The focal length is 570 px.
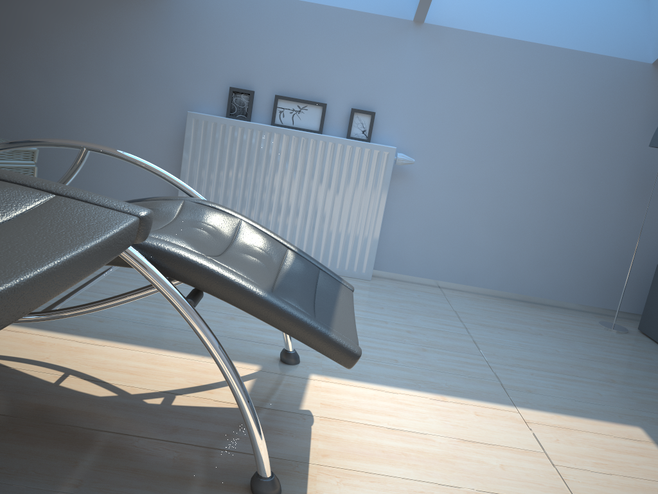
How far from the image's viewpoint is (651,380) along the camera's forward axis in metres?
2.56

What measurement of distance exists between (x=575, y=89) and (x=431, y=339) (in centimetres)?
177

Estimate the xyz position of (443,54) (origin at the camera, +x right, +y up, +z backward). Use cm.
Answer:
(65, 110, -325)

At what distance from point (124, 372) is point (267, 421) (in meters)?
0.50

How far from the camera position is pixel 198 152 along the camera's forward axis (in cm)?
326

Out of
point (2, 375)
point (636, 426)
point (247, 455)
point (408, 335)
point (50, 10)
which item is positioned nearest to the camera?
point (247, 455)

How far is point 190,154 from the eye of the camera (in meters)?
3.26

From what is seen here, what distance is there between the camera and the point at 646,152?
336 cm

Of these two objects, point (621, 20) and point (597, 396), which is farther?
point (621, 20)

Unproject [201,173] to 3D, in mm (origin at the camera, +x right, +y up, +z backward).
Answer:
(-734, 424, -3281)

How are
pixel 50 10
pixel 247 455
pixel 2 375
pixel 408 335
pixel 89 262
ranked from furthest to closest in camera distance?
pixel 50 10 → pixel 408 335 → pixel 2 375 → pixel 247 455 → pixel 89 262

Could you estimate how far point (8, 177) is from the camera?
2.90ft

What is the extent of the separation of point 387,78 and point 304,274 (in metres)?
1.90

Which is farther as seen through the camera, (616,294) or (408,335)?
(616,294)

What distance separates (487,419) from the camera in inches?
75.6

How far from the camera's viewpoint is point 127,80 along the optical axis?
330 centimetres

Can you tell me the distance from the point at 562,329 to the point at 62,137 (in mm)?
3063

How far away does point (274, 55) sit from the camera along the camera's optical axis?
3.26 metres

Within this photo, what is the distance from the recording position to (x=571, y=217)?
344cm

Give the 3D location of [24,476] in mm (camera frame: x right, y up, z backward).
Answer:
(-679, -510, -1270)

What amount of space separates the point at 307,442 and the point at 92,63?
2.66 m

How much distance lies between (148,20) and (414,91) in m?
1.56

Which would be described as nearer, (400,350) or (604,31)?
(400,350)
